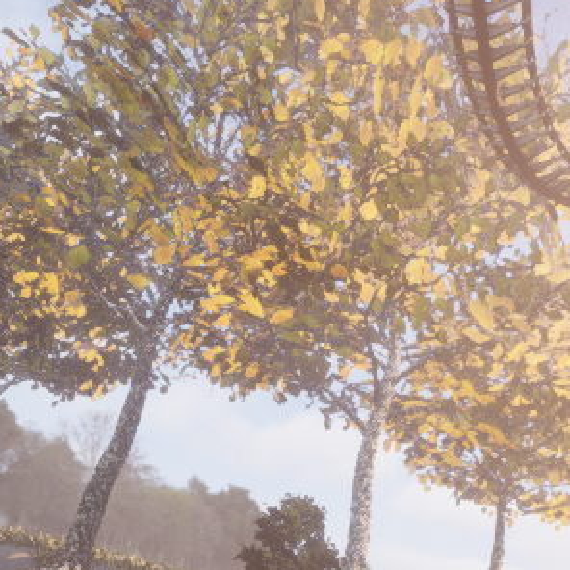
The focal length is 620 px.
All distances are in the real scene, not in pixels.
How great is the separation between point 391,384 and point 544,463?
835 centimetres

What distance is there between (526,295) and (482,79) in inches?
388

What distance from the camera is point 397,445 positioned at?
44.2 m

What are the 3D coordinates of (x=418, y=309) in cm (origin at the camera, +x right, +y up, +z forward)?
(567, -129, 2761)

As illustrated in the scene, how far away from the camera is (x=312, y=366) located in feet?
131

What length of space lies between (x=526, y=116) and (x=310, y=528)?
69.7 feet

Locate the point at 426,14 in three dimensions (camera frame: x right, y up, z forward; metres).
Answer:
(5.83, 11.04, 30.15)

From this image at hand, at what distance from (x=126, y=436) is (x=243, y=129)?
617 inches

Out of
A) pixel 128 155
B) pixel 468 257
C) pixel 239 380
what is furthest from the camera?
pixel 239 380

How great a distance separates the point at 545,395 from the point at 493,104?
1535 cm

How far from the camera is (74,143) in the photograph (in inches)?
1173

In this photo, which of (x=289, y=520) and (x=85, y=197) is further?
(x=85, y=197)

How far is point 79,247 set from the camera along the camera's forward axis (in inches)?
1152

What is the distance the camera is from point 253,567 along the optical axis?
26.0 meters

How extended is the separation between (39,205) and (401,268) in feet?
57.0

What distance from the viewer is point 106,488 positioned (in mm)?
29114

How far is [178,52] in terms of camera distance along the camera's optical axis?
2494cm

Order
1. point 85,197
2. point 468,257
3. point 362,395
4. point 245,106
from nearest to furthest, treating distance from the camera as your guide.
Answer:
1. point 468,257
2. point 245,106
3. point 85,197
4. point 362,395

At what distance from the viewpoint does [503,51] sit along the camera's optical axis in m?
21.9

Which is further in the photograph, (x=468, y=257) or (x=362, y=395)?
(x=362, y=395)

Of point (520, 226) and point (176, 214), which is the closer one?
point (176, 214)

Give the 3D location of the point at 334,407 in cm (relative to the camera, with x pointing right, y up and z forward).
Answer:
(349, -908, 4442)

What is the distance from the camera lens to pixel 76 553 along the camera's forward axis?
27.5 metres
